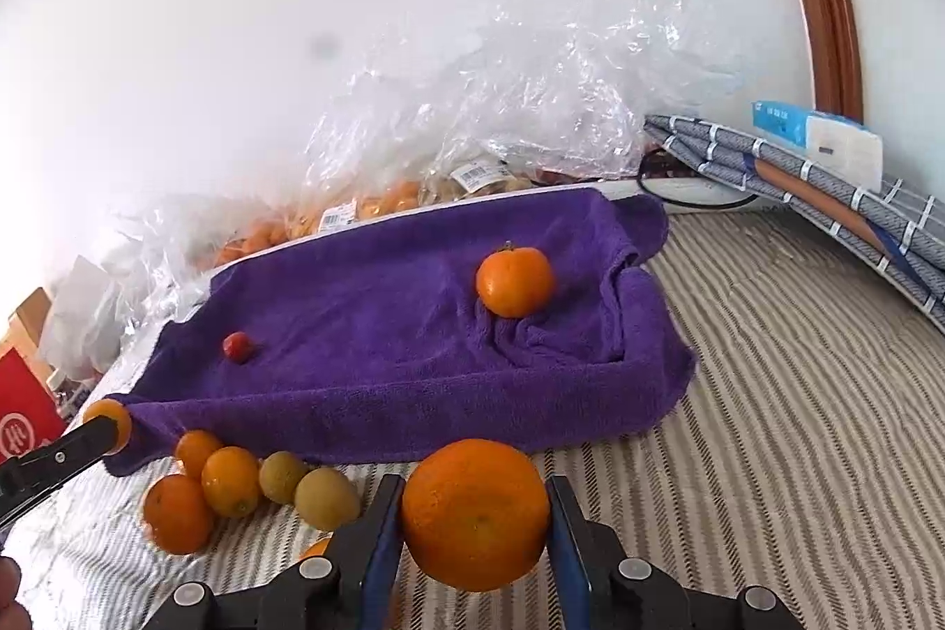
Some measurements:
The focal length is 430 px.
1. Setting something down next to the orange at (475,499) but not between the small red fruit at (240,348) and the orange at (475,499), which side of the orange at (475,499) should it go, left or right?
A: right B: left
A: right
2. Pushing the small red fruit at (240,348) in a straight line until it touches the orange at (475,499): which way does the small red fruit at (240,348) travel in the camera's view, left or right?
A: right B: left
A: right
3. Moving at the same steady speed straight from the camera, which could the gripper reach first, the small red fruit at (240,348) or the orange at (475,499)?
A: the orange B: the small red fruit
A: the orange
4. Suppose a cable pulls the small red fruit at (240,348) and the orange at (475,499) toward the lens at the same speed. Does the orange at (475,499) arrive first?
A: no B: yes
B: yes
5. Compared with the small red fruit at (240,348), does the orange at (475,499) have more room between it and the photo's top edge?
A: no B: yes
B: yes
